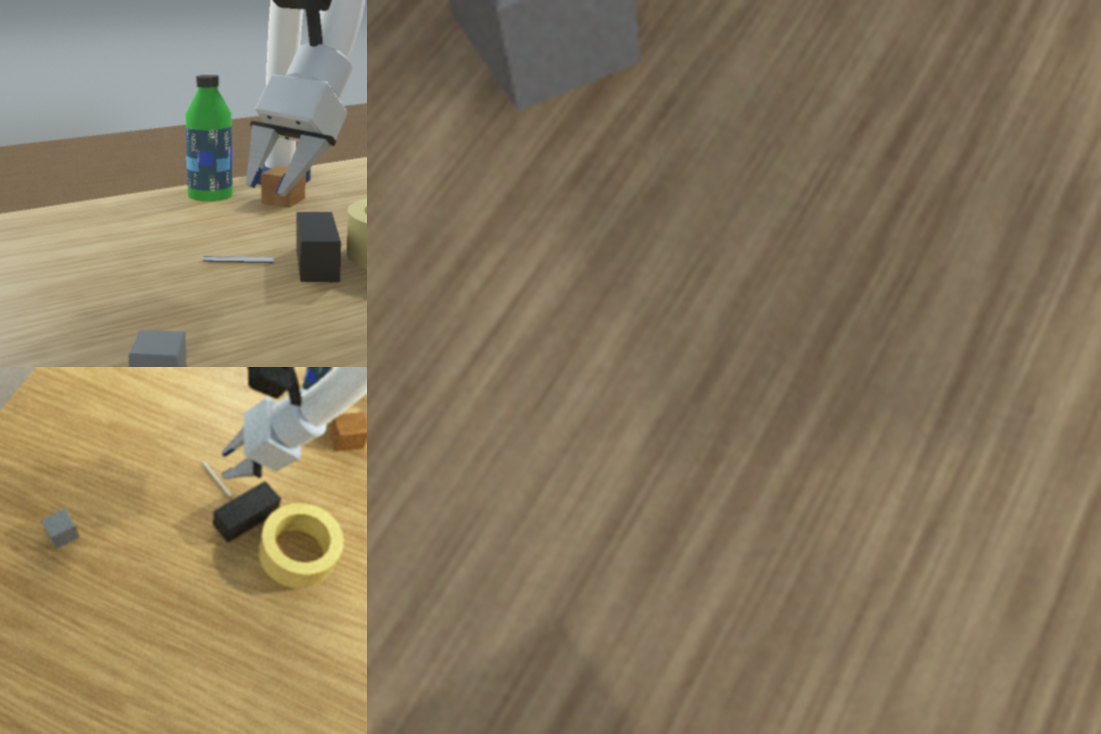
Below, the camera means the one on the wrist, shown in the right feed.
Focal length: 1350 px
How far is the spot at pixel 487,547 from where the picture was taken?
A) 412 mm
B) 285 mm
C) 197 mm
B) 285 mm
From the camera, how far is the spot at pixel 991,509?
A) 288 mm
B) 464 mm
A) 288 mm
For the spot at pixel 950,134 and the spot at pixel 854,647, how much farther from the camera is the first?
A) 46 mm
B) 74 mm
B) 74 mm
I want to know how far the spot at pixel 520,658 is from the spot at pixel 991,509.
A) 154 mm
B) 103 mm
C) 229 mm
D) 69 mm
B) 103 mm
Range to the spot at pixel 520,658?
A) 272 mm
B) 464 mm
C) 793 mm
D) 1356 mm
A) 272 mm
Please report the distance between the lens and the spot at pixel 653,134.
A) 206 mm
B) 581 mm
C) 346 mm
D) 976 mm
C) 346 mm
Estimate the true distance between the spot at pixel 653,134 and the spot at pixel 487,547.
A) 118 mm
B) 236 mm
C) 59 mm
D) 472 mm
A) 118 mm
